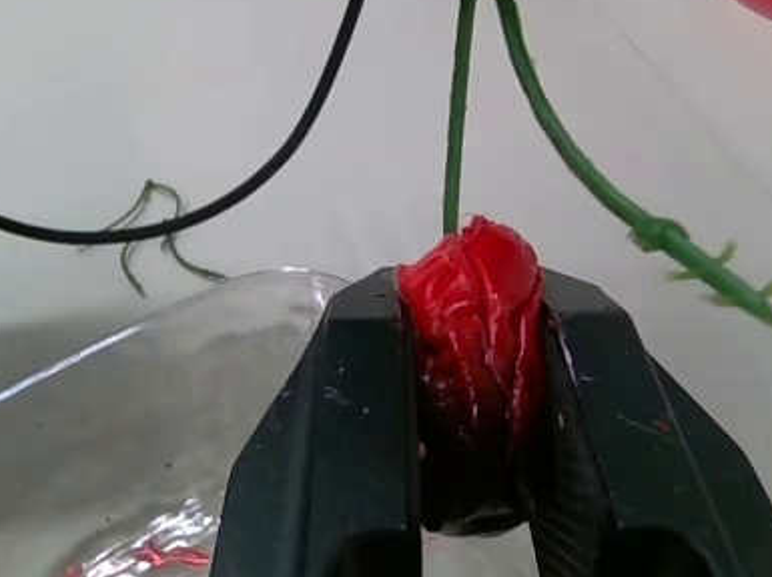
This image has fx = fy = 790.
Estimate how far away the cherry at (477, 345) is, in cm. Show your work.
Actual span ≈ 3.0 cm
Edges: (463, 227), (499, 529)
Span in pixels = √((499 − 463)² + (529 − 227)²) = 304 px
Depth = focal length × actual span / span in pixels = 790 × 3.0 / 304 = 7.8 cm
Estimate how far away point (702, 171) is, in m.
0.39
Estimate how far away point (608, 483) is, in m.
0.06
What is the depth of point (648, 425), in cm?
6.4
